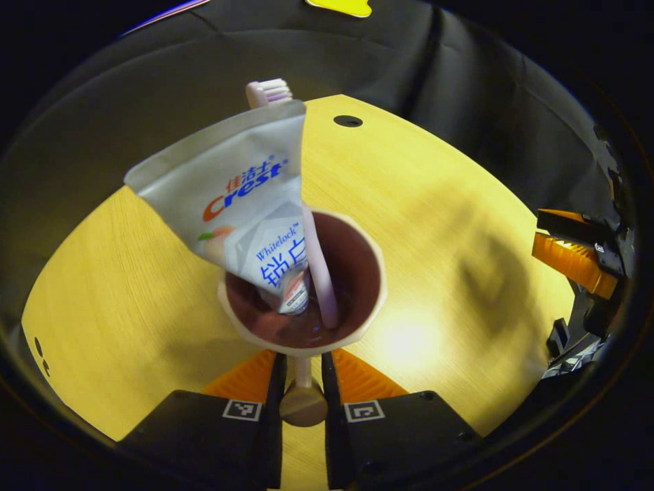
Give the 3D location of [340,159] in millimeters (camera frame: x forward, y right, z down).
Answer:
(303, 22, -146)

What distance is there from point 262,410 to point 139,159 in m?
0.35

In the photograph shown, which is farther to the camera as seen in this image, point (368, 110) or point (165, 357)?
point (368, 110)

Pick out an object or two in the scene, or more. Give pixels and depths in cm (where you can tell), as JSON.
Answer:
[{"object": "cup", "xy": [357, 286]}, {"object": "toothpaste", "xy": [242, 198], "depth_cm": 5.4}]

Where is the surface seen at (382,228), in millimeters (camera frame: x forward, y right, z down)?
(247, 65, -23)

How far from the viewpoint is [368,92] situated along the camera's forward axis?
0.42m

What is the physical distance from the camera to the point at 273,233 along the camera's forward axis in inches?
2.71

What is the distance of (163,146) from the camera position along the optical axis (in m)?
0.22

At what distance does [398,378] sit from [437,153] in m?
0.42

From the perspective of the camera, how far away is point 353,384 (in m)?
0.08

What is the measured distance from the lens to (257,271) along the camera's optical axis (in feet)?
0.23

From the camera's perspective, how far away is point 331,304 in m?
0.11

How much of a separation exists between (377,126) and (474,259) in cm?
33.0

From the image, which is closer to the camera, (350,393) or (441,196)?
(350,393)

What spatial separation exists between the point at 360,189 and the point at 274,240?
22.9 centimetres

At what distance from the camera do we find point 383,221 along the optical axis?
0.827ft

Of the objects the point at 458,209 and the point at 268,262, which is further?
the point at 458,209

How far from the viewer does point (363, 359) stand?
171 millimetres
